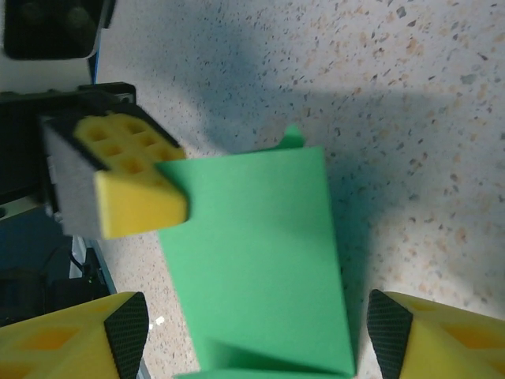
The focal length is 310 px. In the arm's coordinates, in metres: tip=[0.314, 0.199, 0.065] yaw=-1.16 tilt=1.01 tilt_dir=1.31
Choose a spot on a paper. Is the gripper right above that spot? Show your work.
Paper: pixel (259, 268)
Going straight down, the gripper lands at: (336, 289)
Offset right in the image ~ -0.029 m
Offset up in the image ~ 0.006 m
Image right, in the arm's axes = (cos(yaw), sin(yaw)) = (cos(-1.16), sin(-1.16)) = (0.399, -0.917)
Image up, in the arm's axes = (-sin(yaw), cos(yaw)) = (0.917, 0.399)
Move = offset right * image right + offset up * image up = -0.029 * (0.399, -0.917) + 0.006 * (0.917, 0.399) = (-0.006, 0.029) m
Goal = tip + move = (0.314, 0.199) + (-0.006, 0.029) = (0.308, 0.228) m
Length of the move = sqrt((-0.006)**2 + 0.029**2) = 0.030 m
Lined up (within 0.02 m)? 0.030 >= 0.02, so no
